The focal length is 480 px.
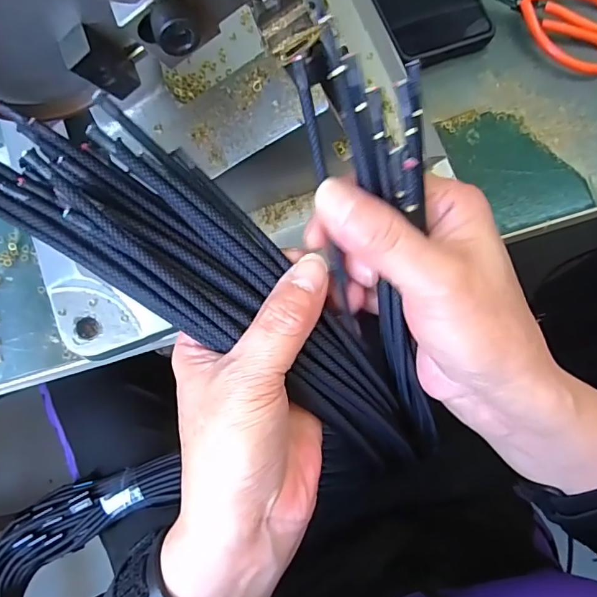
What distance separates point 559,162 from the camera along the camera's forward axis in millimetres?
350

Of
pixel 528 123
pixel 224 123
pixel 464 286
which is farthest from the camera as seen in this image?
pixel 528 123

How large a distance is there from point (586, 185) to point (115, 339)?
0.337m

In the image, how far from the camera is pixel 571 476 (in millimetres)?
206

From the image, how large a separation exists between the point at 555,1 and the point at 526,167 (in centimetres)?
13.4

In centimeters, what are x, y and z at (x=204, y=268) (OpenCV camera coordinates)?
(-3.5, -1.1, 17.6)

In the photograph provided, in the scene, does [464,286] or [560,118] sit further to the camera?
[560,118]

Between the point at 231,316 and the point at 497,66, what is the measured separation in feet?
1.031

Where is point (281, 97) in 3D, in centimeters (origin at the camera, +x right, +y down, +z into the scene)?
(-0.8, -9.5, 23.1)

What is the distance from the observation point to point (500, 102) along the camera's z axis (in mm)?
359

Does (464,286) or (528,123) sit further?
(528,123)

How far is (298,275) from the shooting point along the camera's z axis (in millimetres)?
179

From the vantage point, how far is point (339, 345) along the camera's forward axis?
0.198 metres

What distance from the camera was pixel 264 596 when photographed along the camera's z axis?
19.2 centimetres

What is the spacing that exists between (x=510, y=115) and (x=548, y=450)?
25.6 centimetres

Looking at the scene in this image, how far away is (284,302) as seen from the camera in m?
0.173

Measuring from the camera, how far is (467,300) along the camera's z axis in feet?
0.546

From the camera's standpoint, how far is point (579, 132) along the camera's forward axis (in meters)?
0.356

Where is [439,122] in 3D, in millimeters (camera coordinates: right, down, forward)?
(102, -126, 354)

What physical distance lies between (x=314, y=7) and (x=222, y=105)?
2.77 inches

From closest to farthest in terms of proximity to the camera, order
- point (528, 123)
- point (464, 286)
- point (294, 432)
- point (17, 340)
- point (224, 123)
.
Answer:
point (464, 286)
point (294, 432)
point (224, 123)
point (17, 340)
point (528, 123)

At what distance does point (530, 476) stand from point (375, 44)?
0.289 metres

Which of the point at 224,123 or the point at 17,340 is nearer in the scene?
the point at 224,123
